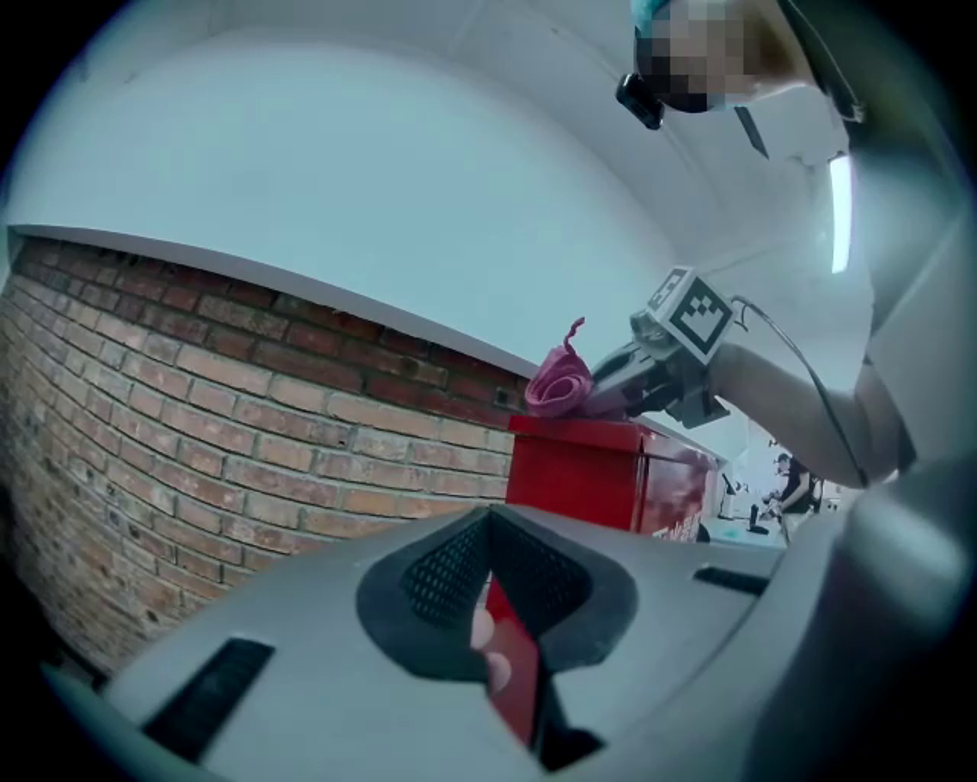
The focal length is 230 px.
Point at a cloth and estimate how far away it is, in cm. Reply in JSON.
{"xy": [556, 382], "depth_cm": 23.0}
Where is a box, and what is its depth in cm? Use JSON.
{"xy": [603, 475], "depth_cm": 19.7}
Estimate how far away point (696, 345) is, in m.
0.166
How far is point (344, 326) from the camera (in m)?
0.422
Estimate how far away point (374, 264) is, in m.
0.341
